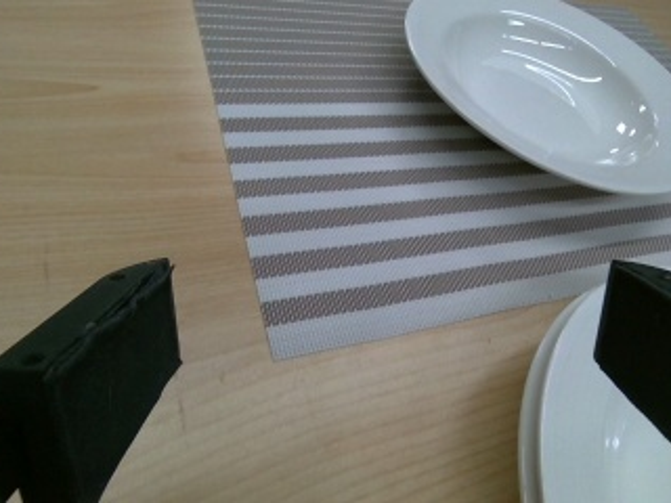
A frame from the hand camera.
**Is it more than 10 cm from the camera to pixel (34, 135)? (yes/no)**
yes

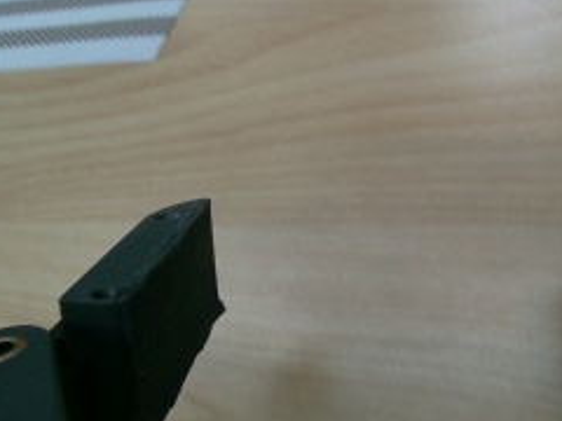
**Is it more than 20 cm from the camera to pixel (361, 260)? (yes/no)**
no

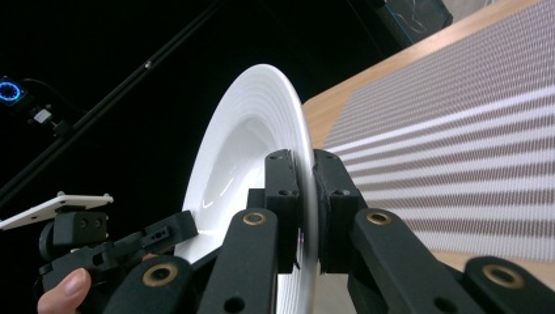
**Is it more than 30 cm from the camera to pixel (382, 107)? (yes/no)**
yes

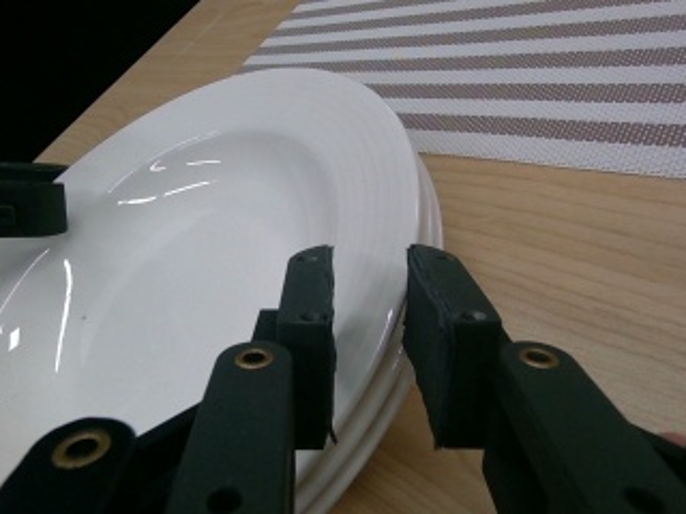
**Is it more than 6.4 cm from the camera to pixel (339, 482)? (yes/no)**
yes

